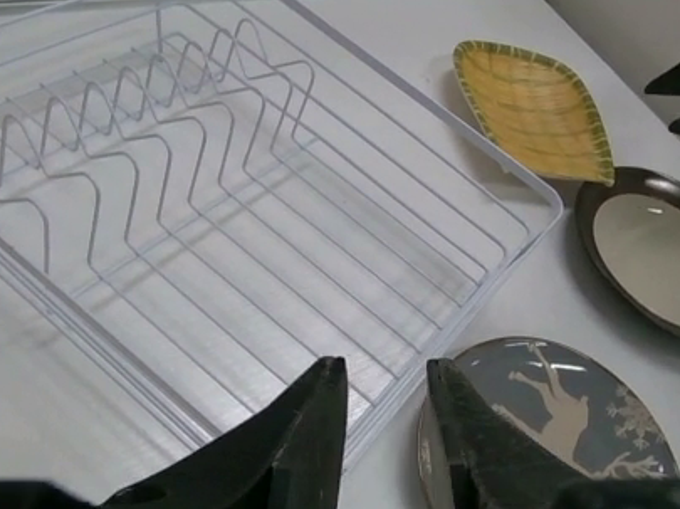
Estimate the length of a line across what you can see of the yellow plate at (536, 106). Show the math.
Physical span: about 20.6 cm
Edges: (453, 50), (612, 163)
Span in the image = sqrt((612 - 453)^2 + (163 - 50)^2) = 195 px
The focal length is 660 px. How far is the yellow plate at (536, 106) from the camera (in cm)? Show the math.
Depth = focal length * physical span / span in the image = 660 * 20.6 / 195 = 69.7 cm
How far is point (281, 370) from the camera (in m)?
0.462
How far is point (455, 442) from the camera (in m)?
0.093
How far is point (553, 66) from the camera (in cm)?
75.6
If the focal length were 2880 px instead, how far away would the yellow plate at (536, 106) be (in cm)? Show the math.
Depth = focal length * physical span / span in the image = 2880 * 20.6 / 195 = 304.2 cm
